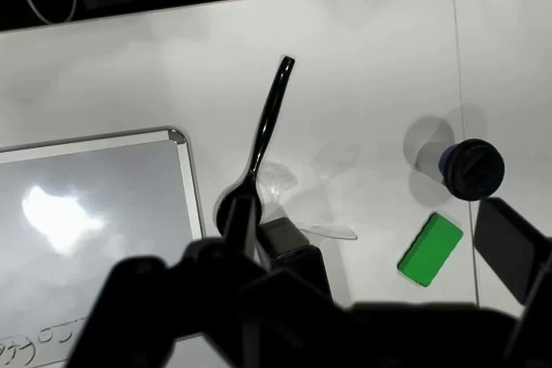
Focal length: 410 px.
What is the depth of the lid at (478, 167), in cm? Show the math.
True span ~ 7.8 cm
Endpoints: (443, 179), (503, 159)
Apparent span = sqrt((503 - 443)**2 + (179 - 159)**2) = 63 px
Depth = focal length * true span / apparent span = 410 * 7.8 / 63 = 50.8 cm
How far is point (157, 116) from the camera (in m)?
0.501
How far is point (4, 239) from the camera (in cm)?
48.2
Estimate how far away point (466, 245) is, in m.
0.651
